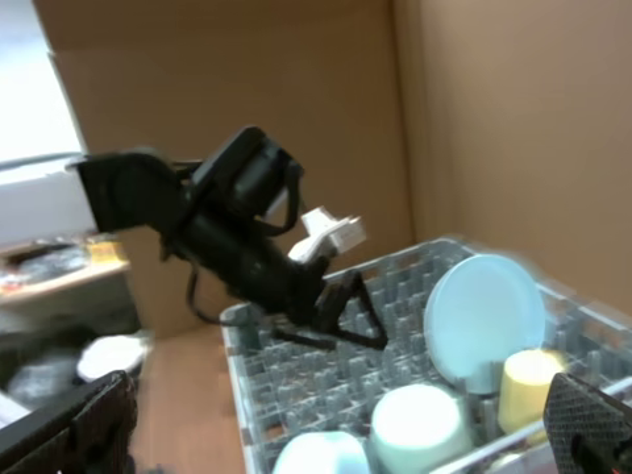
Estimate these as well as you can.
the spot at pixel (253, 227) depth (from camera) - 37.8 centimeters
the spot at pixel (273, 77) distance from viewpoint - 90.4 centimeters
the spot at pixel (80, 320) z distance from camera - 203.1 centimeters
